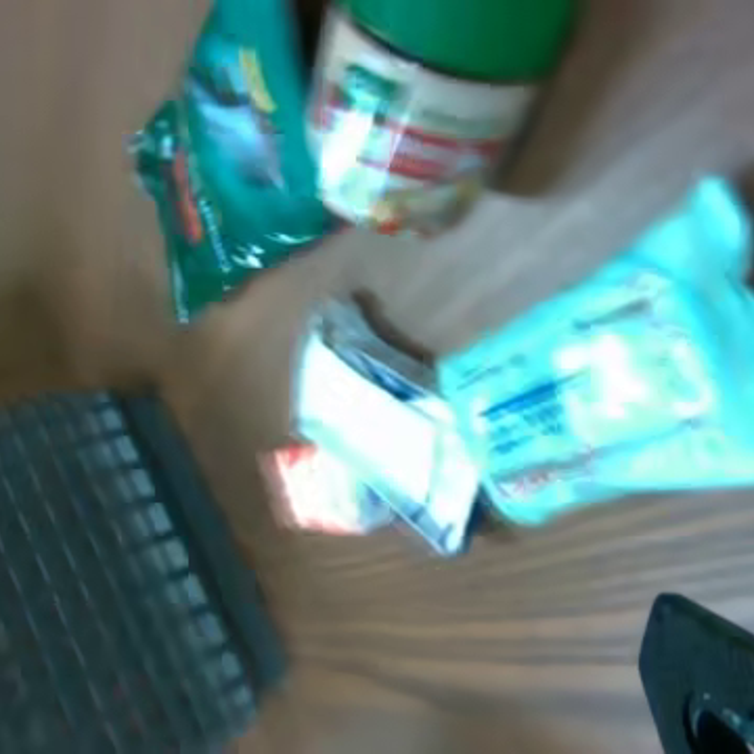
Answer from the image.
To line up with the gripper, the ribbed green cap at <493, 40> must be moved to the left in this image.
The horizontal direction the green packet at <627, 396> must move in the image to reach the ribbed green cap at <493, 40> is left.
Sliding the ribbed green cap at <493, 40> over to the green packet at <627, 396> would move it in the image in this vertical direction: down.
